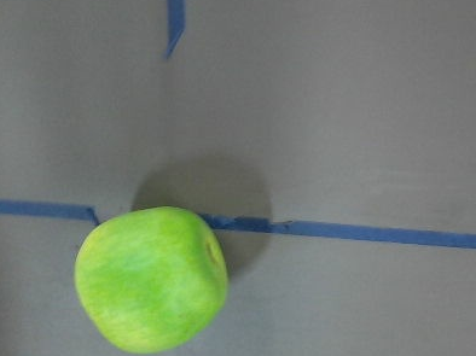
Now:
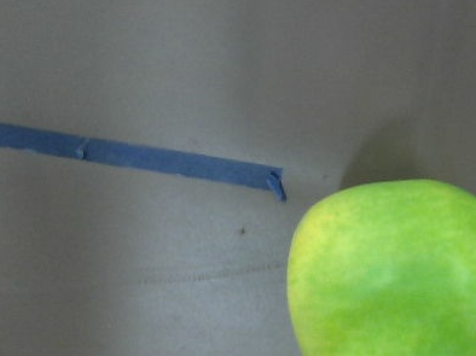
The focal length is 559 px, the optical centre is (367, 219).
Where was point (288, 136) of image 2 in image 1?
[93, 186]
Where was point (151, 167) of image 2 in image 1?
[14, 212]
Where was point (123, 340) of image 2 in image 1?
[14, 326]
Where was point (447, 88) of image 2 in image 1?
[182, 149]
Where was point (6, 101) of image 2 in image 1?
out of view
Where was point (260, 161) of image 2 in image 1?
[79, 202]
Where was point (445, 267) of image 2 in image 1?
[151, 255]
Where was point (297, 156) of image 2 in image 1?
[101, 197]
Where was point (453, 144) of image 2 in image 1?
[193, 181]
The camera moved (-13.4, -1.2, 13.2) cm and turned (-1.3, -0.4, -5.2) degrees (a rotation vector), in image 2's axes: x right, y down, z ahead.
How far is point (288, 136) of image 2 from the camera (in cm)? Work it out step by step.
In image 1: (93, 186)
Lens distortion: small
With the camera's turn undone = (93, 186) rotated by (1.3, 0.4, 5.2) degrees = (102, 149)
Shift in x = 102 - 288 = -186 px
Pixels from centre = 102 - 367 = -265 px
Depth = (focal length * move right - pixels from centre * move ahead) / shift = (559 * (-13.4) - (-265) * 13.2) / (-186) = (-7490.6 - (-3498)) / (-186) = -3992.6 / (-186) = 21.5 cm
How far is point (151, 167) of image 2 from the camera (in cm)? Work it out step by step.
In image 1: (14, 212)
Lens distortion: small
With the camera's turn undone = (14, 212) rotated by (1.3, 0.4, 5.2) degrees = (22, 168)
Shift in x = 22 - 151 = -129 px
Pixels from centre = 22 - 367 = -345 px
Depth = (focal length * move right - pixels from centre * move ahead) / shift = (559 * (-13.4) - (-345) * 13.2) / (-129) = (-7490.6 - (-4554)) / (-129) = -2936.6 / (-129) = 22.8 cm
